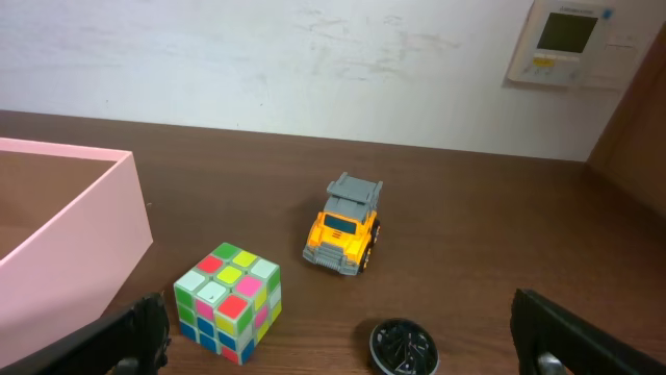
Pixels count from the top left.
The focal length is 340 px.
Camera distance of pixel x=18, y=80 (cm)? A rough figure will do. Answer: 55
What's the range from the camera to pixel x=497, y=155 (cm)? A rough figure will do. Answer: 66
Find the depth of the wall-mounted panel at x=568, y=42. Give it in cm. A rough figure will do. Answer: 56
Work out how far pixel x=311, y=57 is from the camera's viewpoint. Give it in cm. A rough figure will do. Answer: 56
Work out whether pixel x=139, y=24 or pixel x=388, y=226 is the more distant one. Answer: pixel x=139, y=24
